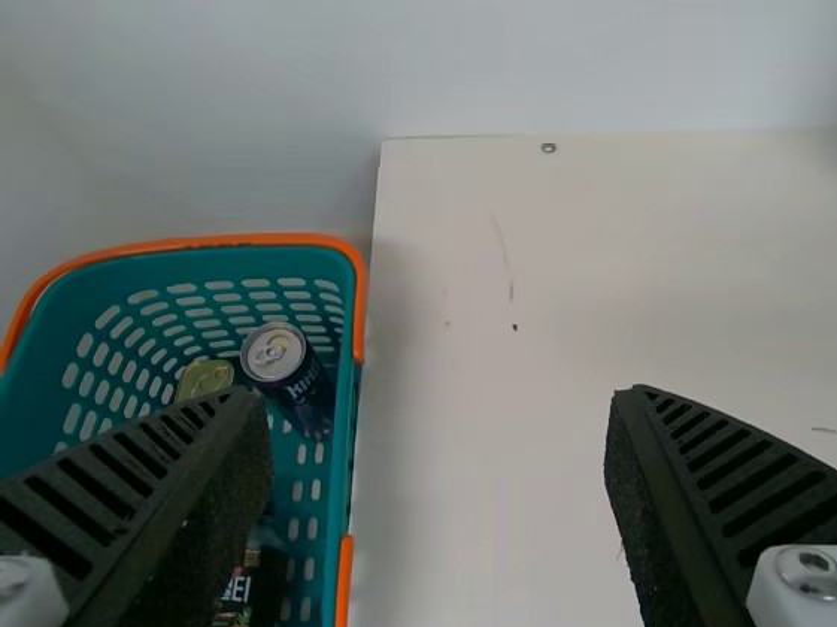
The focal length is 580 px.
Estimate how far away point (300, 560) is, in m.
0.552
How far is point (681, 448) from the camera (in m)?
0.098
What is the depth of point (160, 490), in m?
0.086
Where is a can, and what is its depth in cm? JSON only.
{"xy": [279, 362], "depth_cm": 47.6}
